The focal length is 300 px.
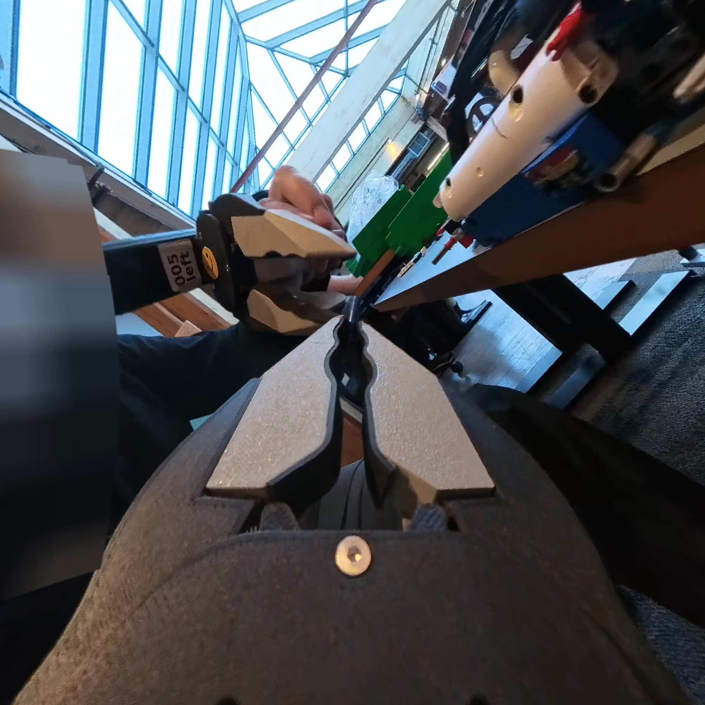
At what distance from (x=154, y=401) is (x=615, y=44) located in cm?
44.0

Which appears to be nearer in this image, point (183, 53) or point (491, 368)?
point (491, 368)

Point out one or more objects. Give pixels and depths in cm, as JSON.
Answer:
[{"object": "small blue lego pin", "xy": [353, 307], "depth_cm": 14.3}]

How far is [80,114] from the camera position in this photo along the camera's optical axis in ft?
10.811

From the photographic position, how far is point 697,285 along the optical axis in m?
0.839

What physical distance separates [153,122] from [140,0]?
127.9 cm

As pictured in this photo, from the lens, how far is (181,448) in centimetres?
7.4

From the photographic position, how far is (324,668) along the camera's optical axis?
3.9cm

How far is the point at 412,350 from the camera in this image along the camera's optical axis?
6.603 ft

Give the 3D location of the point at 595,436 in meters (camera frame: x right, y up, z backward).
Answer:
(0.260, -0.090, -0.317)

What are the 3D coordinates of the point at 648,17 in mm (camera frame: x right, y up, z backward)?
(85, 96, -85)

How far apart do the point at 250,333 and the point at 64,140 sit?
3.392 m

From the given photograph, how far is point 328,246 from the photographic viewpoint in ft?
0.498

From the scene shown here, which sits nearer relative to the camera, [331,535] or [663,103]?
[331,535]

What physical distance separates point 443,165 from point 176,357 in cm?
71.2

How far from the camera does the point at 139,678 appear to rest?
3.8 centimetres

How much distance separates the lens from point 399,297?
0.522m
